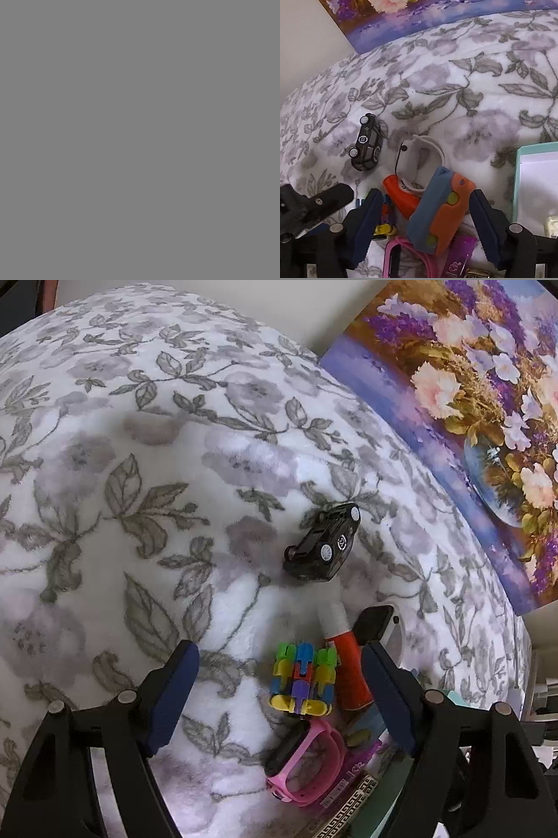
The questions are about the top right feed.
distance from camera to the teal-rimmed tray at x=517, y=172 (centimetres)? Roughly is fine. Answer in JSON. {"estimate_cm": 12}
I'm wondering whether the black toy car at x=366, y=142 is less wide than 2 cm. Answer in JSON. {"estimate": false}
checking depth order, the black toy car at x=366, y=142 or the blue-and-orange toy at x=438, y=214 nearer the camera? Answer in JSON. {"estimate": "blue-and-orange toy"}
From the image, estimate how long the black toy car at x=366, y=142 really is. In centimetres, please. Roughly is fine. Answer in JSON. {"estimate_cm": 7}
Find the distance between the floral blanket at x=495, y=88 and the camera. In centimetres, please. Roughly is fine. Answer in JSON. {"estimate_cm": 19}
